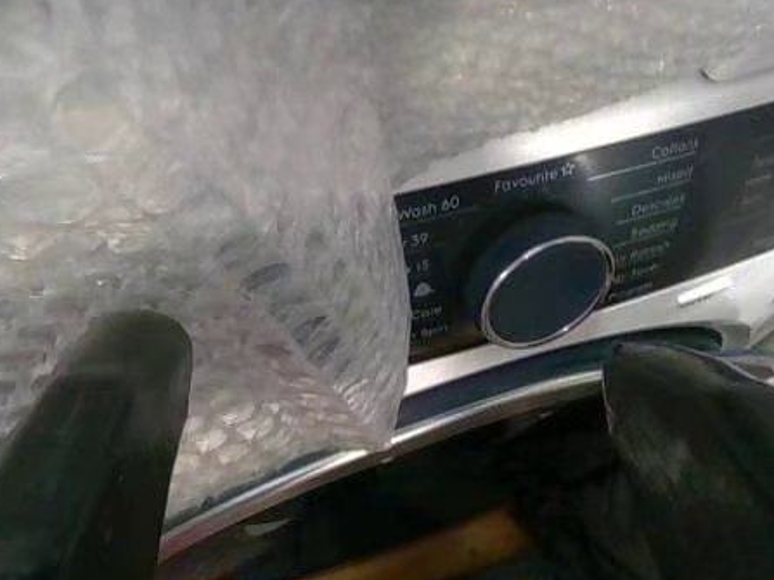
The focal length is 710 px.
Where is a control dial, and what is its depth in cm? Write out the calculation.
Location: (544, 274)
Edge pixels: (481, 329), (589, 235)
Span in the image = sqrt((589 - 481)**2 + (329 - 235)**2) = 143 px
True span ~ 5.0 cm
Depth = focal length * true span / span in the image = 710 * 5.0 / 143 = 24.8 cm
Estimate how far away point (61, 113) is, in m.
0.09
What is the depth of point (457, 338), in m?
0.28
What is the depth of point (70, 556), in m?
0.06
